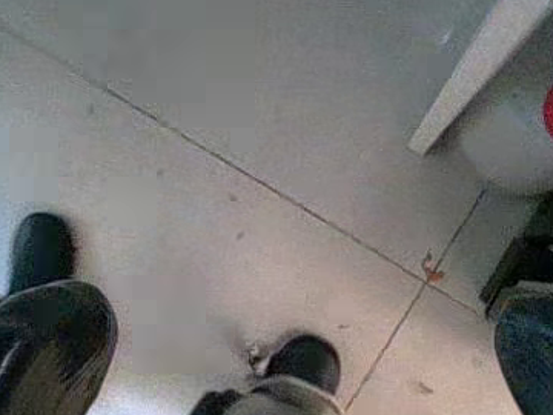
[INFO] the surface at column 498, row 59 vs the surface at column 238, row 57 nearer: surface at column 498, row 59
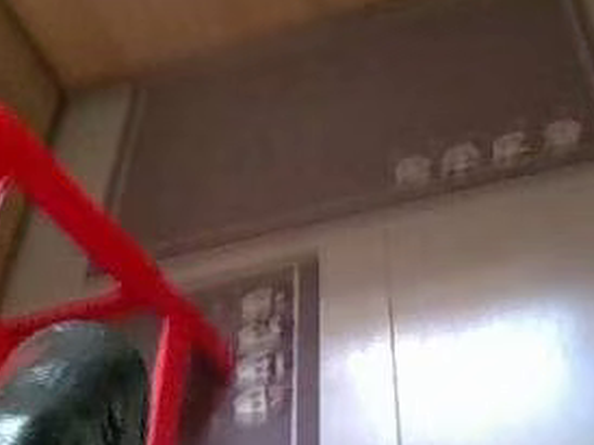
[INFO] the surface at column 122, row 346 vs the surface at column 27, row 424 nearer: surface at column 27, row 424
